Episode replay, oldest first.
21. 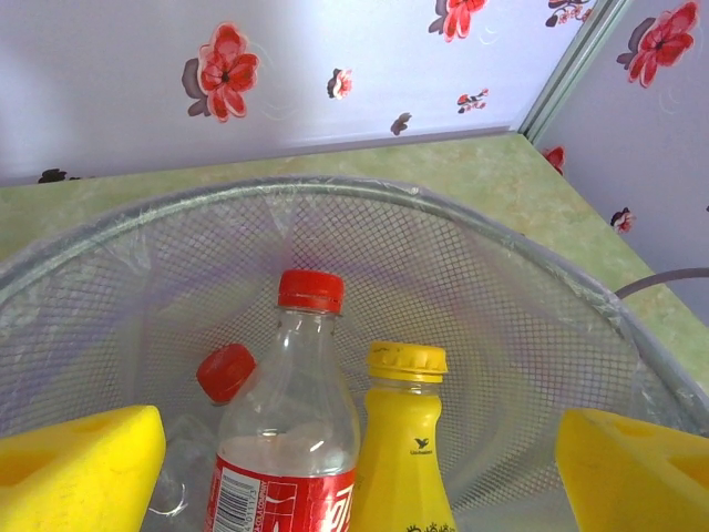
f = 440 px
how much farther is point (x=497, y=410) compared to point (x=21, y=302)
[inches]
3in
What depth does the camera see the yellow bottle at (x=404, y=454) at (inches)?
8in
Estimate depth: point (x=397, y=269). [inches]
9in
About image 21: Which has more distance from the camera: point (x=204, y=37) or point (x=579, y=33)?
Point (x=579, y=33)
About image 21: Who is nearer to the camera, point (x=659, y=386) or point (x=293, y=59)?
Point (x=659, y=386)
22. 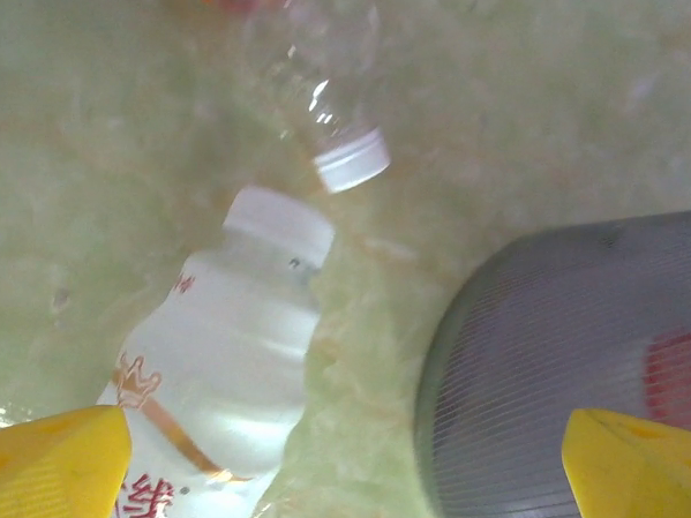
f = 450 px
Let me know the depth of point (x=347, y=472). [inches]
9in
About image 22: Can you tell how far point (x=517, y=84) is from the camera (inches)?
10in
